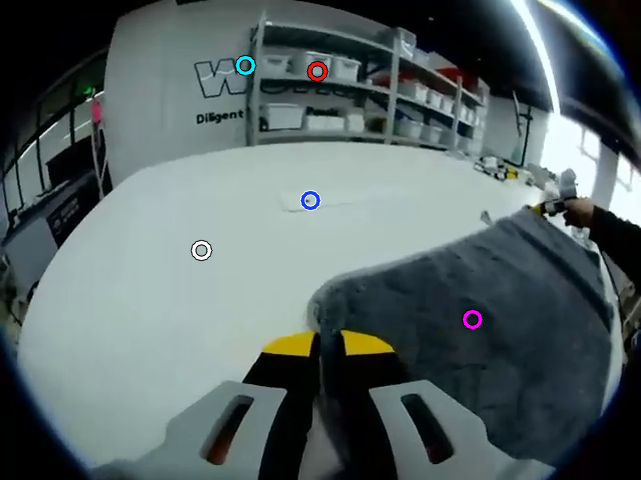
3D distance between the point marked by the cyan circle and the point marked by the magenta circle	2653 millimeters
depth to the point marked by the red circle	1485 millimeters
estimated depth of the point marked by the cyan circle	1620 millimeters
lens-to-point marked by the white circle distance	184 millimeters
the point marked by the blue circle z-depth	291 millimeters
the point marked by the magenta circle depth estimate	114 millimeters
